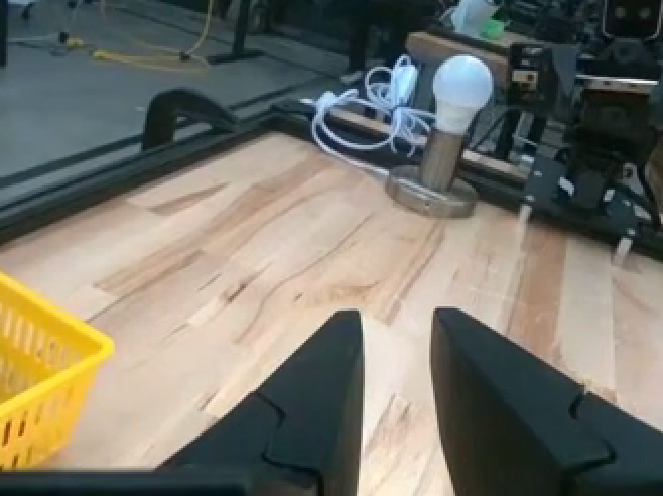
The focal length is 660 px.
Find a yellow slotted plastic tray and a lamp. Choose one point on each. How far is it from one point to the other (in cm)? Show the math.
Yellow slotted plastic tray: pixel (47, 351), depth ≈ 29.0 cm
Lamp: pixel (424, 186), depth ≈ 68.9 cm
Gap across the image ≈ 23.7 cm
Depth gap = 68.9 − 29.0 = 39.9 cm
Total distance = √(gap across the image² + depth gap²) = √(23.7² + 39.9²) = 46.4 cm
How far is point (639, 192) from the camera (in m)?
0.732
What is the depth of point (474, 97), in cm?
64.9
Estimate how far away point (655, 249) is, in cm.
70.0
